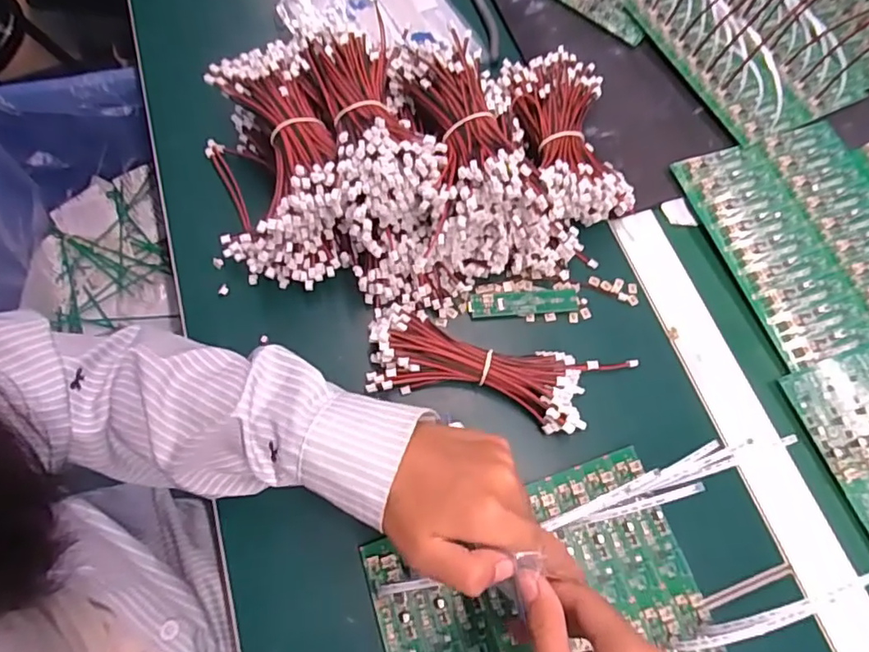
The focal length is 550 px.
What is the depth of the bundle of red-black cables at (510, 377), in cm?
39.0
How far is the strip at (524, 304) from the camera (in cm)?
43.3
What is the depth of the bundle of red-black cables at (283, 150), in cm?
42.1
